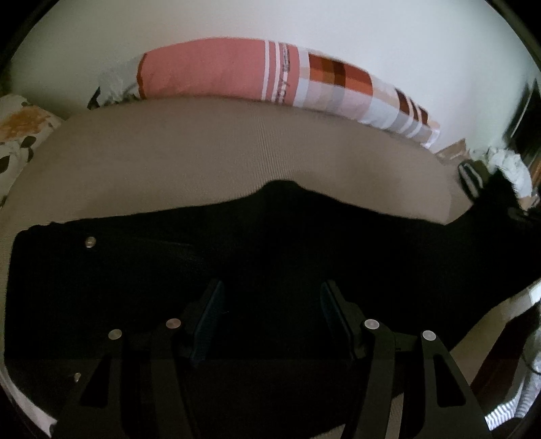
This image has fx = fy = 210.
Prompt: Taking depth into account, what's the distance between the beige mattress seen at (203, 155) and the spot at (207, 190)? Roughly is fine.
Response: 0.07 m

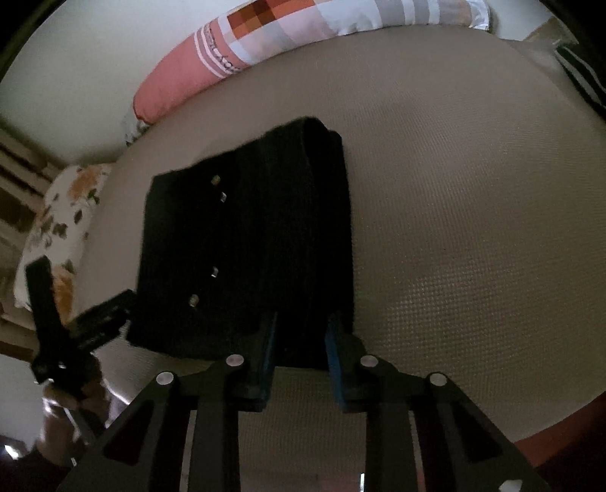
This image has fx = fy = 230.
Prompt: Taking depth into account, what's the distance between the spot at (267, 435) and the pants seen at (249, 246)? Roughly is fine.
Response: 0.14 m

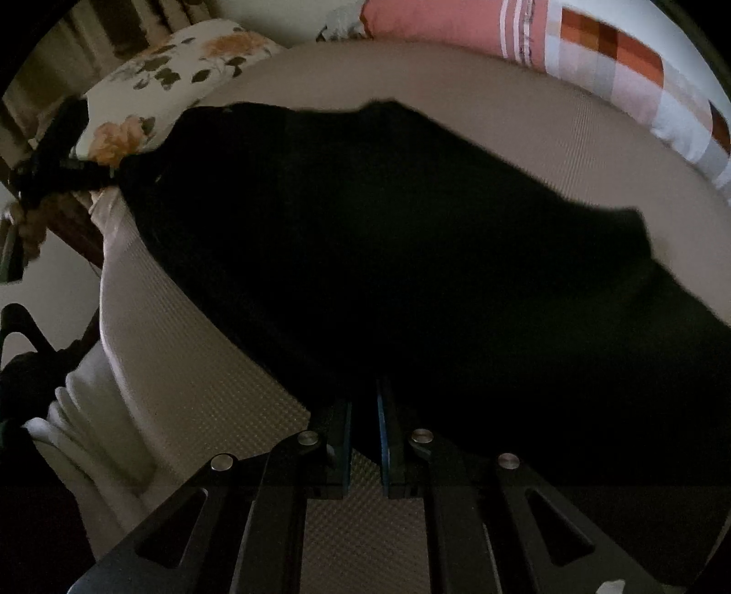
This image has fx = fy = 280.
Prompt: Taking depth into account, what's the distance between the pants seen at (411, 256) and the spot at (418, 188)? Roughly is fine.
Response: 0.05 m

